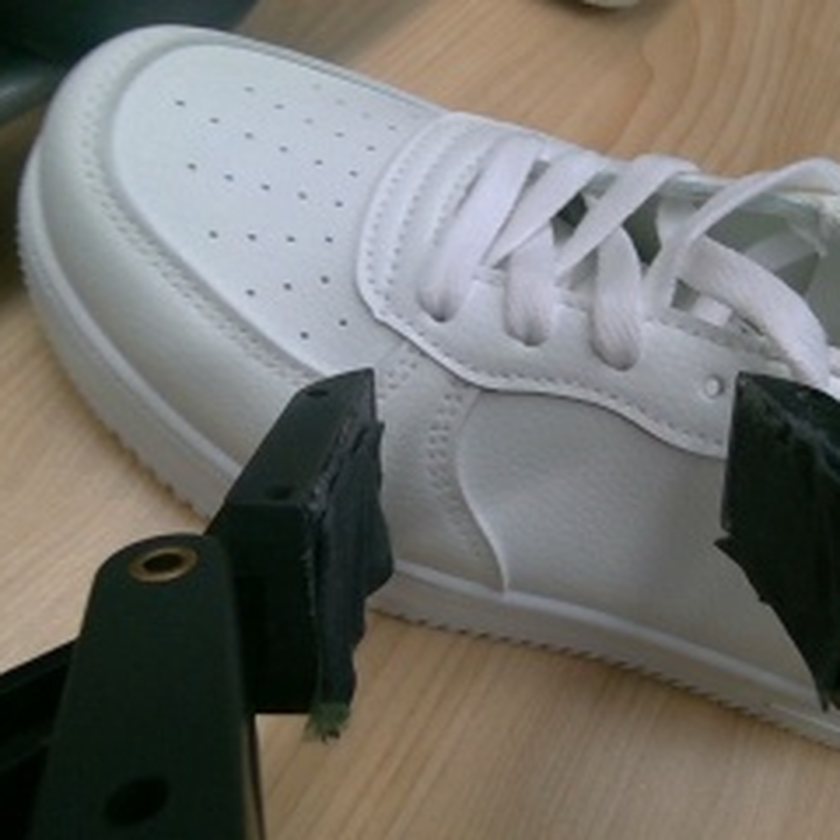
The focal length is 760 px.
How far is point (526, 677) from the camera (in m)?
0.183
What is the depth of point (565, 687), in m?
0.185
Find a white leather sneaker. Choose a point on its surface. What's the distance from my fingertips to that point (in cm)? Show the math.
Where the fingertips would meet: pixel (544, 470), depth ≈ 11.4 cm
White leather sneaker: pixel (292, 229), depth ≈ 14.3 cm
Forward = object depth - fingertip depth = 14.3 - 11.4 = 2.9 cm
Right of the fingertips ≈ -4.5 cm
Down from the fingertips ≈ -4.4 cm
Straight-line distance = √(forward² + right² + down²) = √(2.9² + (-4.5)² + (-4.4)²) = 6.9 cm
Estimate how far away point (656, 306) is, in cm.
13.2
